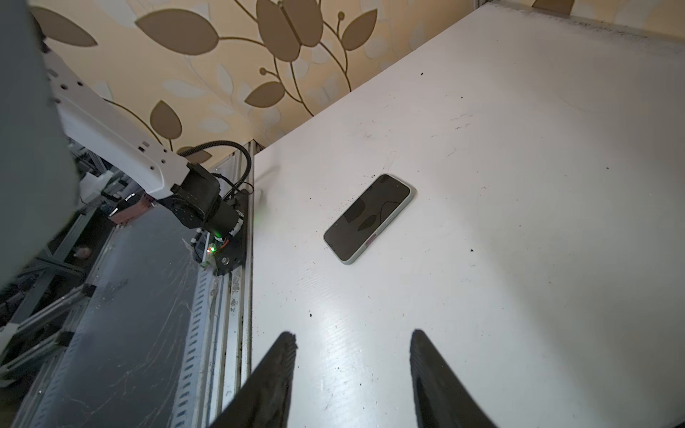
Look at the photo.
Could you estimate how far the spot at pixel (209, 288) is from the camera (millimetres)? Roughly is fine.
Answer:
445 mm
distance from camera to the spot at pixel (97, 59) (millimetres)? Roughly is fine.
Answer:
524 mm
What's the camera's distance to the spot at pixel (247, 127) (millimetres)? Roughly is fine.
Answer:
699 mm
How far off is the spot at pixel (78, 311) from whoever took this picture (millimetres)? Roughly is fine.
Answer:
603 mm
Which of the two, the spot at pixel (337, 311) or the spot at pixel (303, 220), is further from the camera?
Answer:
The spot at pixel (303, 220)
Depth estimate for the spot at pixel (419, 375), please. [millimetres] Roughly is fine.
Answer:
86 mm
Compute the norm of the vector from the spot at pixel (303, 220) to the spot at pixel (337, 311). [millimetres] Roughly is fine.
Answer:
178 mm
